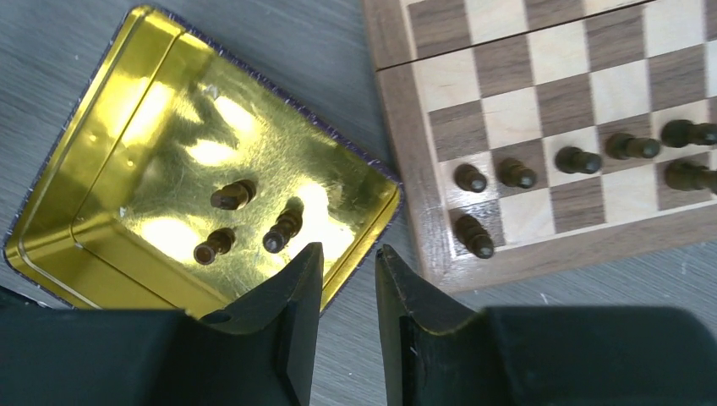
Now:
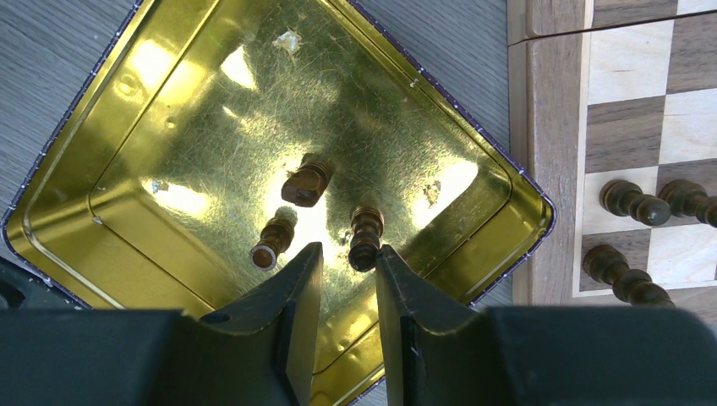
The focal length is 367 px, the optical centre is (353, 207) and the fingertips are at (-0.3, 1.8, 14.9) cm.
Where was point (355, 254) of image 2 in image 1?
[265, 240]
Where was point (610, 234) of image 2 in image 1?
[469, 207]
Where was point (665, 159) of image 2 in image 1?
[494, 145]
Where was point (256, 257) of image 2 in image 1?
[198, 255]
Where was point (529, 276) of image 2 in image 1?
[416, 247]
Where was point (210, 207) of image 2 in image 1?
[166, 223]
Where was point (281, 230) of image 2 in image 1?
[222, 235]
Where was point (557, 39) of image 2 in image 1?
[395, 69]
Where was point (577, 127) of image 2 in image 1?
[424, 128]
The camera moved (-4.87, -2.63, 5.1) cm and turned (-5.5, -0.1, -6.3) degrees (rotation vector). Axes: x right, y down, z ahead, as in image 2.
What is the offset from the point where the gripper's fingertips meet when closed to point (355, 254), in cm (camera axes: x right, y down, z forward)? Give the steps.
Match in image 1: (265, 240)
Lens distortion: small
Corrected for the turn = (265, 240) rotated by (5.5, 0.1, 6.3) degrees = (265, 195)
Shift in x = 265 - 355 = -90 px
Pixels from centre = 265 - 353 = -88 px
Depth = (focal length · move right - pixels from centre · move ahead) / shift = (367 · (-4.87) - (-88) · 5.1) / (-90) = (-1787.29 - (-448.8)) / (-90) = -1338.49 / (-90) = 14.9 cm
Right of the camera = (x - centre x) · depth / focal length = (355 - 353) · 14.9 / 367 = 0.1 cm
Down from the camera = (y - centre y) · depth / focal length = (254 - 207) · 14.9 / 367 = 1.9 cm
From the fingertips = (right, down, depth) - fingertips = (0.1, 1.9, 14.9) - (-0.3, 1.8, 14.9) = (0.4, 0.1, 0.0) cm
Between the fingers? yes
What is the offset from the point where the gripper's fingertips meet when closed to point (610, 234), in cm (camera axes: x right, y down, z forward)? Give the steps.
Match in image 1: (469, 207)
Lens distortion: small
Corrected for the turn = (469, 207) rotated by (5.5, 0.1, 6.3) degrees = (471, 185)
Shift in x = 471 - 610 = -139 px
Pixels from centre = 471 - 353 = 118 px
Depth = (focal length · move right - pixels from centre · move ahead) / shift = (367 · (-4.87) - 118 · 5.1) / (-139) = (-1787.29 - 601.8) / (-139) = -2389.09 / (-139) = 17.2 cm
Right of the camera ≈ 12.2 cm
Down from the camera ≈ 1.3 cm
From the fingertips = (right, down, depth) - fingertips = (12.2, 1.3, 17.2) - (-0.3, 1.8, 14.9) = (12.5, -0.5, 2.3) cm
Between the fingers? no
